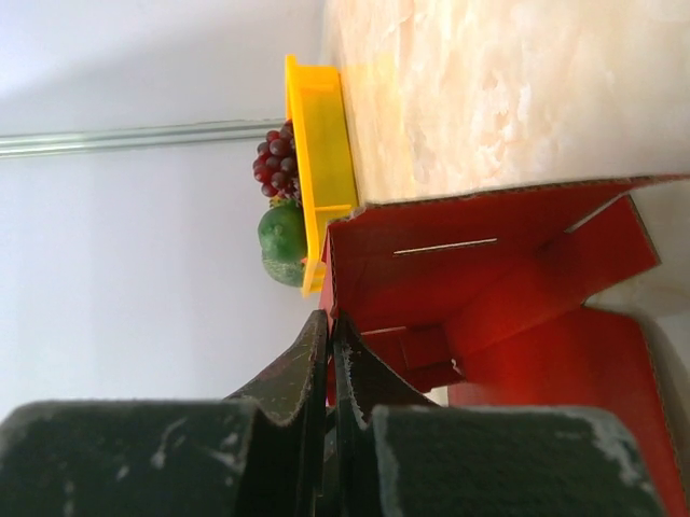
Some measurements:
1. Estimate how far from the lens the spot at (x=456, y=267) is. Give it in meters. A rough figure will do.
0.16
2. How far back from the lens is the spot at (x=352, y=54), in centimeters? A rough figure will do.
43
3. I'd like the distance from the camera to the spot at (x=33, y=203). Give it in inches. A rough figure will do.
31
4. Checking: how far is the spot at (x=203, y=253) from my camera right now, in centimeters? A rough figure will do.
81
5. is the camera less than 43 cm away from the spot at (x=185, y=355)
No.
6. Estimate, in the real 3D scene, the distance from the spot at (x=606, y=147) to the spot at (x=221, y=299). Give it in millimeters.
759
